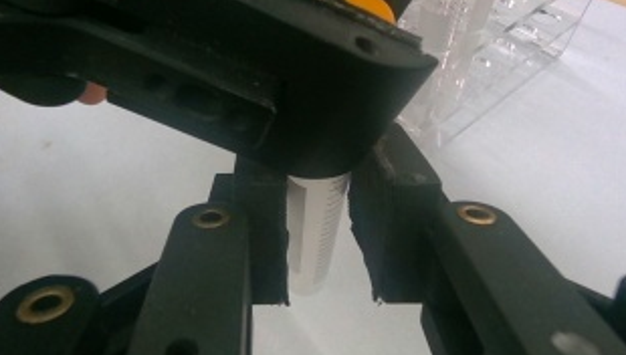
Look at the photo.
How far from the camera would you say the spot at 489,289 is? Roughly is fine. Around 7 centimetres
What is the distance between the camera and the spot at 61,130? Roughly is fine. Around 25 centimetres
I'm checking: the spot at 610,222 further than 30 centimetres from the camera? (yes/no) No
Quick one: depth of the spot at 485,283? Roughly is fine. Around 7 centimetres
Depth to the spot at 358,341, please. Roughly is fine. Around 19 centimetres
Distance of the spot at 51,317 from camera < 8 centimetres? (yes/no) Yes
